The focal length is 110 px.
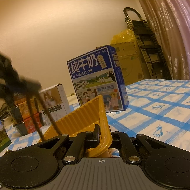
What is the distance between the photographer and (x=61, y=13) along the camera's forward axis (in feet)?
3.94

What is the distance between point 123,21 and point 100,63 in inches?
59.37

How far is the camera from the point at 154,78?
1416 mm

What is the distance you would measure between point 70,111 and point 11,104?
1.069 ft

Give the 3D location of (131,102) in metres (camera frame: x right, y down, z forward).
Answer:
(0.176, 0.035, 0.513)

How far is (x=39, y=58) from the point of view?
1201 millimetres

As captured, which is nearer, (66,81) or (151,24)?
(66,81)

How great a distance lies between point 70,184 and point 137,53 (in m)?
1.10

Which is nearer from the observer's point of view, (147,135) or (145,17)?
(147,135)

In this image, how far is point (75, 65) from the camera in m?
0.49

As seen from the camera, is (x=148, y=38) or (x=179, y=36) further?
(x=148, y=38)

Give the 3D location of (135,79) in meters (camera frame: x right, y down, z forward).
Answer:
(0.381, -0.147, 0.974)

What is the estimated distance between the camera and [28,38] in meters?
1.12

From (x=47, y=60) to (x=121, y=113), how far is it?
1.19 m

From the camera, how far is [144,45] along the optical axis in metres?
1.36

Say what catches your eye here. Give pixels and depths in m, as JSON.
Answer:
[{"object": "blue milk carton", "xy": [97, 82], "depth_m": 0.467}, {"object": "tray", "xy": [87, 115], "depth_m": 0.334}, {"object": "counter", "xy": [175, 110], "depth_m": 0.288}, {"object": "white box", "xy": [55, 102], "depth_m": 0.518}]

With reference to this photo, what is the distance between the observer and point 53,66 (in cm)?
125.9

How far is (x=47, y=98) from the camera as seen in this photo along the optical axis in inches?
20.16
